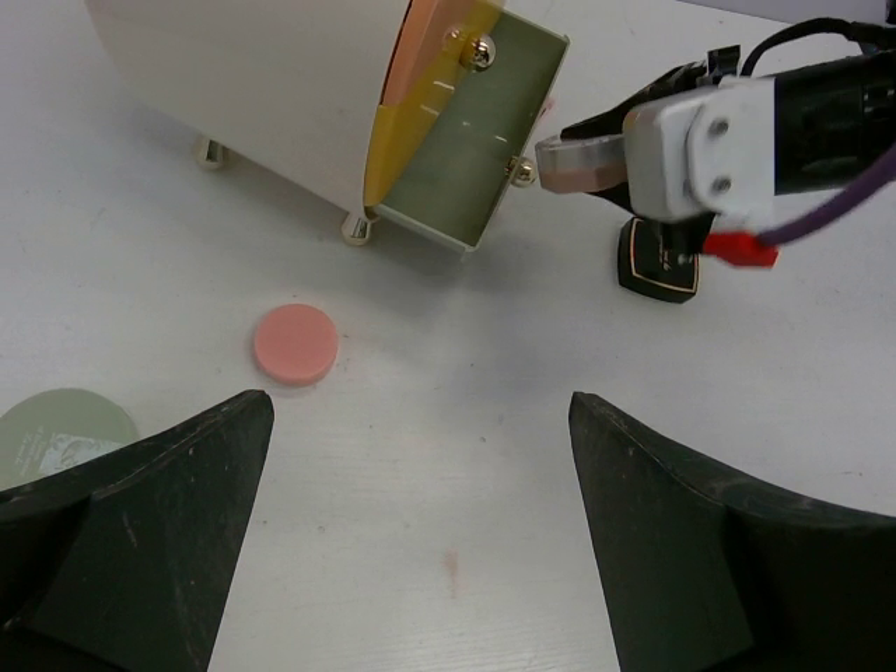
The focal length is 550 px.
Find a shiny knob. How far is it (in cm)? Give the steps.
Position in the image: (478, 56)
Edge pixels: (471, 70), (488, 37)
Size in pixels = sqrt((488 - 471)^2 + (70 - 37)^2) = 37 px
Real size ≈ 2.1 cm
Depth = focal length * real size / size in pixels = 550 * 2.1 / 37 = 31.2 cm
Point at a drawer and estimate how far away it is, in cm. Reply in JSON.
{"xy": [450, 189], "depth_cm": 36.3}
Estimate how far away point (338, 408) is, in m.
0.375
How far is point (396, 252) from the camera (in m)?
0.429
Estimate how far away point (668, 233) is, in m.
0.203
